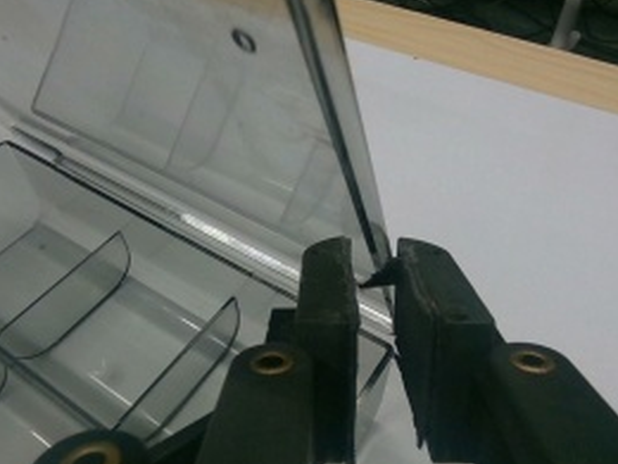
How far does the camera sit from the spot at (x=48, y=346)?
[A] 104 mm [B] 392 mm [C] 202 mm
C

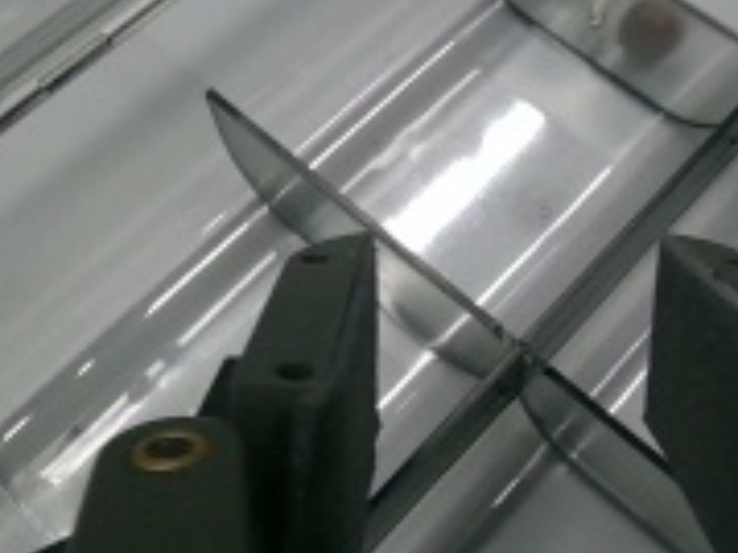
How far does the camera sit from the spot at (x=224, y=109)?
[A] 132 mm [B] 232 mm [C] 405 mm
A

